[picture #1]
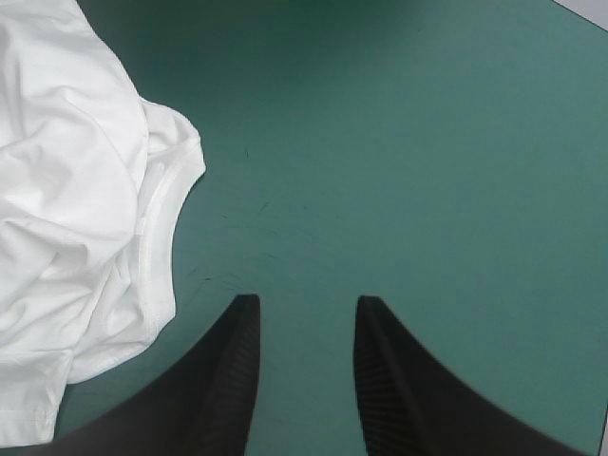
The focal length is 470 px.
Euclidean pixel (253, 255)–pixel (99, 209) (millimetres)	127
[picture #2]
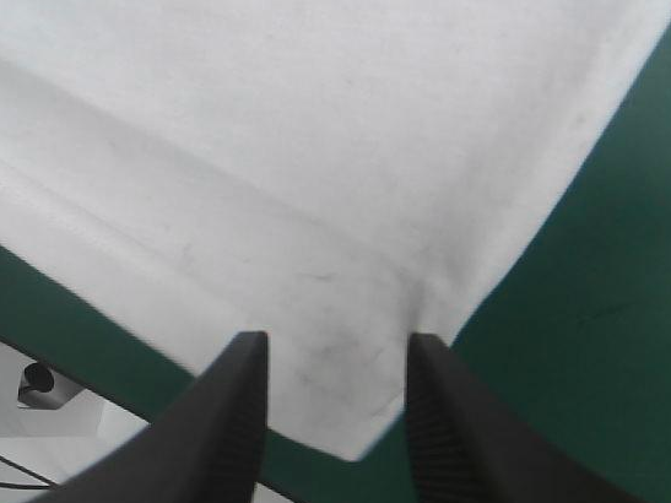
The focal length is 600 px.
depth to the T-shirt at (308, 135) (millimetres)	146
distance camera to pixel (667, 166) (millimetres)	126
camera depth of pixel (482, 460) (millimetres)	78
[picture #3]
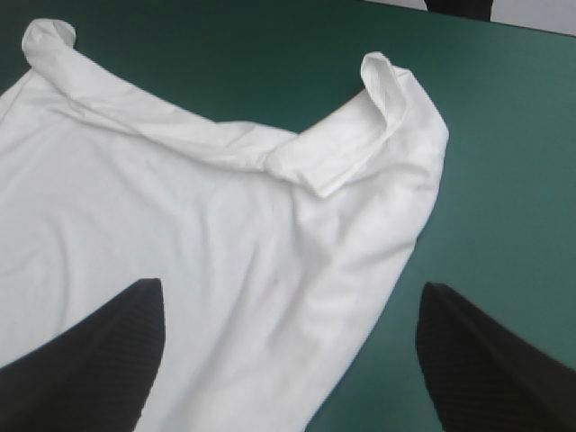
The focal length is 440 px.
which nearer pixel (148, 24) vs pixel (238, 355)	pixel (238, 355)
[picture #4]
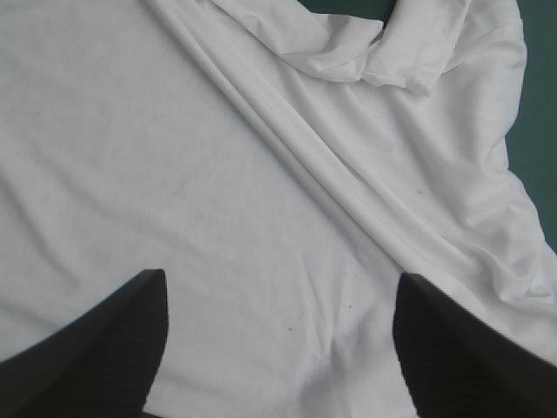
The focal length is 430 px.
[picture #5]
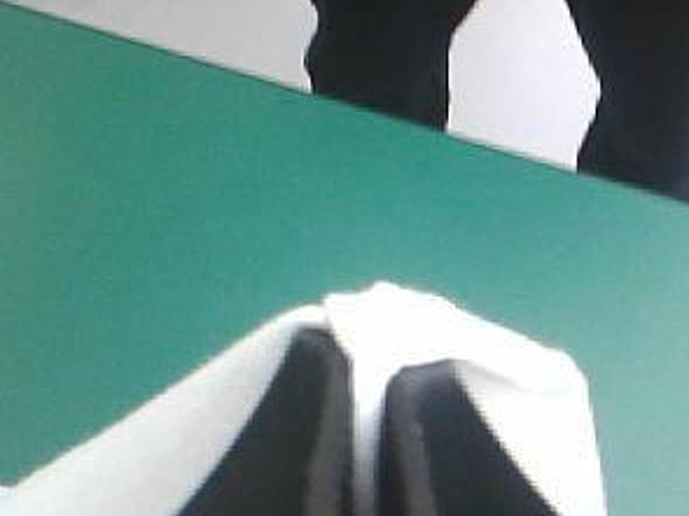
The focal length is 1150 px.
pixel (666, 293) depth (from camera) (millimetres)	520
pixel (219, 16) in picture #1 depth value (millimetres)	462
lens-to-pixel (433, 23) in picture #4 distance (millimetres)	397
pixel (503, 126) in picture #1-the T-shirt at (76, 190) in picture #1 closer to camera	T-shirt at (76, 190) in picture #1
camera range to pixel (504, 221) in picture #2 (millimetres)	137
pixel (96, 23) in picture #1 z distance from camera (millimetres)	432
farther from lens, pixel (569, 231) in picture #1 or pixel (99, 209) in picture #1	pixel (569, 231) in picture #1
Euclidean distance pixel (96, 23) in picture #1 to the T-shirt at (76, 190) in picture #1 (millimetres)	181
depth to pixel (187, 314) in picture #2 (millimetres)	174
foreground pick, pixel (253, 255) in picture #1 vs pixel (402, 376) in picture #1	pixel (402, 376) in picture #1
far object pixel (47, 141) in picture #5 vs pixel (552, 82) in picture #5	pixel (552, 82) in picture #5
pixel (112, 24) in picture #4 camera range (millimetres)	339
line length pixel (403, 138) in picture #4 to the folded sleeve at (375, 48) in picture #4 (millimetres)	82
